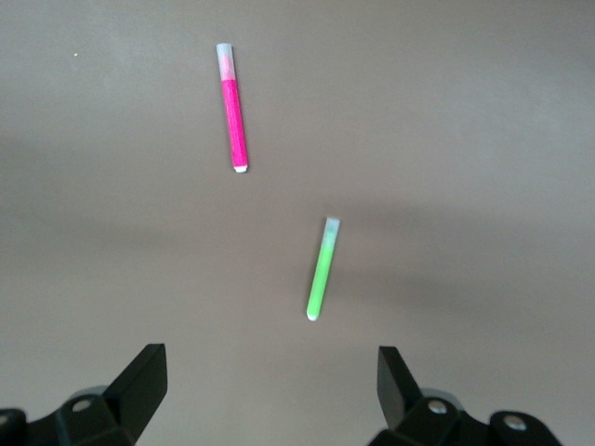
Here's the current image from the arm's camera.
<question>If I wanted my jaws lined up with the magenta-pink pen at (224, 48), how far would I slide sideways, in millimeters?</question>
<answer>Left 65mm.</answer>
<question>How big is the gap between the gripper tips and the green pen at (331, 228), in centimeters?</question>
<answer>Around 27.0cm.</answer>
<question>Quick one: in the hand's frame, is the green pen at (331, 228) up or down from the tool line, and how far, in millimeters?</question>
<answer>Up 25mm.</answer>
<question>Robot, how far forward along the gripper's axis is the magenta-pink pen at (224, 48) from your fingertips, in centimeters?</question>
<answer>Around 23.3cm.</answer>
